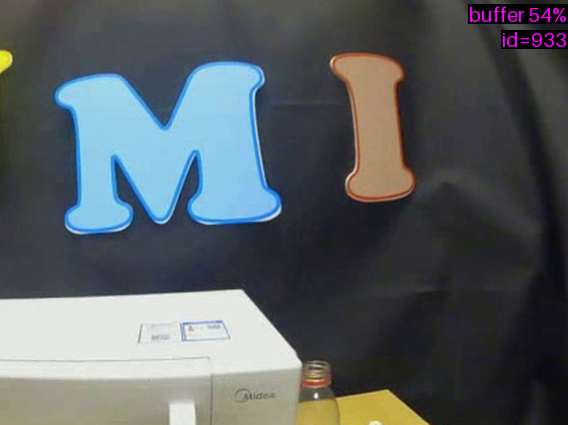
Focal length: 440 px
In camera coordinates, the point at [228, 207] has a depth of 691 mm.
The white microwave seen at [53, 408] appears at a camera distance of 264 mm.
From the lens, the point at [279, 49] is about 722 mm away.
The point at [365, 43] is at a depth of 749 mm.
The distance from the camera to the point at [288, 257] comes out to 709 mm.
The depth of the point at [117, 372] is 281 mm.
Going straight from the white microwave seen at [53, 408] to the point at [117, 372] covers 61 mm.
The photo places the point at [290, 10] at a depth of 729 mm.
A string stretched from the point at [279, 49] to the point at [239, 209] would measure 324 mm.
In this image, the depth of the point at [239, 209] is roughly 695 mm.
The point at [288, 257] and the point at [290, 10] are 496 mm apart.
